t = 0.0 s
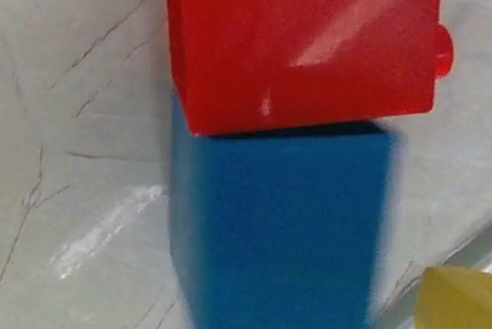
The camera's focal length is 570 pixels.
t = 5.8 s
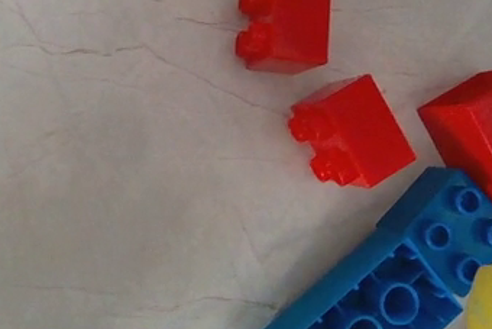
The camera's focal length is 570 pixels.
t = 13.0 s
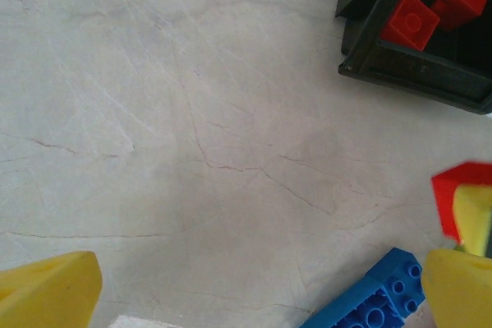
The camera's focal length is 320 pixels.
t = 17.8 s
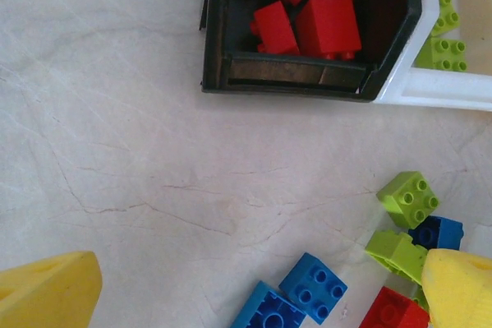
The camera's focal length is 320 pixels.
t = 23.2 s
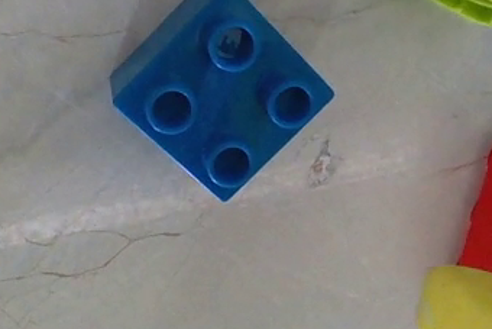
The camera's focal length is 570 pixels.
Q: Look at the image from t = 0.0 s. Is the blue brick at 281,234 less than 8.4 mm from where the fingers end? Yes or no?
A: no
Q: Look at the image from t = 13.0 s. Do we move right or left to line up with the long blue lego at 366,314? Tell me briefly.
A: From what I can see, right.
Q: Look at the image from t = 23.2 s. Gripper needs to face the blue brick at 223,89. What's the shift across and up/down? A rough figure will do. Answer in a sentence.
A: Jog 8 mm right and 25 mm up.
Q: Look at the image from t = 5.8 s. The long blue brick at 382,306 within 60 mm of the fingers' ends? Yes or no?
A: no
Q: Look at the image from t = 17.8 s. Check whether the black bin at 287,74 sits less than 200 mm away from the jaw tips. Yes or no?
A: yes
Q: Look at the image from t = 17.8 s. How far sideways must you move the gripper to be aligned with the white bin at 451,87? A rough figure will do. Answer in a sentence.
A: It comes to 140 mm right.
